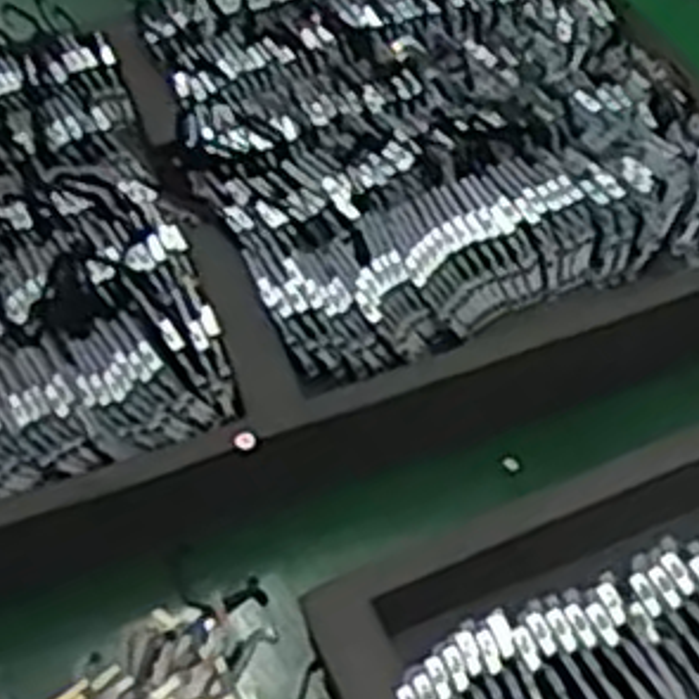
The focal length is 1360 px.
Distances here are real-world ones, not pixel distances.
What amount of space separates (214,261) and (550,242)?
127 millimetres

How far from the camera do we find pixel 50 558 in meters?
0.450

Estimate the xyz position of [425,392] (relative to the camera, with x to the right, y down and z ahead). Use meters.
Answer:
(0.026, 0.014, 0.468)

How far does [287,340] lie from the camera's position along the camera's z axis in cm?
48.9

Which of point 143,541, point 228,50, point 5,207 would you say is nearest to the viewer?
point 143,541

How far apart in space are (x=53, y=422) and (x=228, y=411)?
0.199 feet

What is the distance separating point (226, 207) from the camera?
53.0 cm

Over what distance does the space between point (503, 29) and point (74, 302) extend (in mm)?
231

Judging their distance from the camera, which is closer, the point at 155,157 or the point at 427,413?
the point at 427,413

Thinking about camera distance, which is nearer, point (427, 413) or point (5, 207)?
point (427, 413)

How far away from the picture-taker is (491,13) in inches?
23.81

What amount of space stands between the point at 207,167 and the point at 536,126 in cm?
13.5

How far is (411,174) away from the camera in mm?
532

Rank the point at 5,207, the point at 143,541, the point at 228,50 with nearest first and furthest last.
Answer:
the point at 143,541 → the point at 5,207 → the point at 228,50

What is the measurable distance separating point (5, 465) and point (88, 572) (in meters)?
0.046

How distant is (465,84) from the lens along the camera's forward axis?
1.862 ft

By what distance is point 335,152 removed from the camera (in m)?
0.546

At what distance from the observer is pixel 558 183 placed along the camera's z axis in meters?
0.511

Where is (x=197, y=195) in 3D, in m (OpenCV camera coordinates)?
(-0.061, -0.062, 0.545)

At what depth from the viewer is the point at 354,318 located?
0.486 m

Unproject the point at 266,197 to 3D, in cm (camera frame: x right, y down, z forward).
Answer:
(-3.2, -5.9, 52.9)

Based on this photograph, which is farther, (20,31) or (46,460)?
(20,31)

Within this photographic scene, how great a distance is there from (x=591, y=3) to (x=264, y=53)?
0.147 metres
